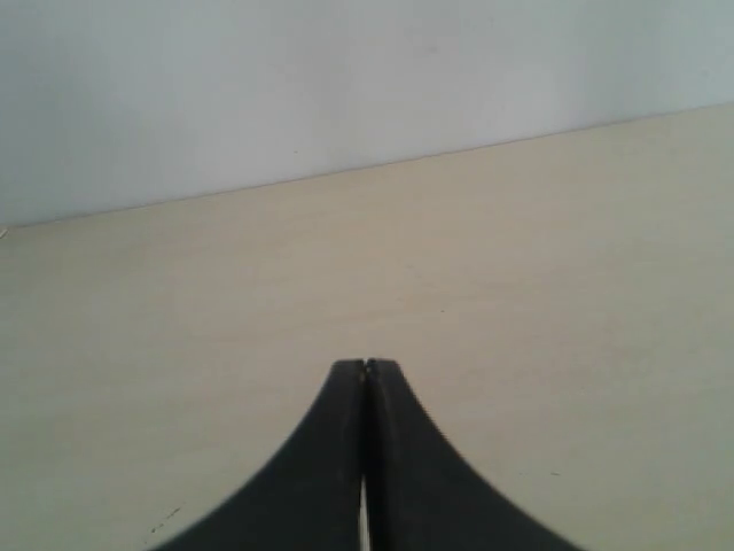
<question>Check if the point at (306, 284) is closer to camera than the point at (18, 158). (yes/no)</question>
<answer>Yes</answer>
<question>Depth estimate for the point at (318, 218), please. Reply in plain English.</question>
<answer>That's 59.3 cm.</answer>
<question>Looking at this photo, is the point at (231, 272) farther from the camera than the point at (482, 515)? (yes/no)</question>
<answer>Yes</answer>
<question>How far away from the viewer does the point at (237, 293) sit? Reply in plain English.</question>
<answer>The camera is 50.0 cm from the point at (237, 293).</answer>
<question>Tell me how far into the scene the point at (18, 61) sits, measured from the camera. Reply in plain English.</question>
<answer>Around 56.8 cm.</answer>
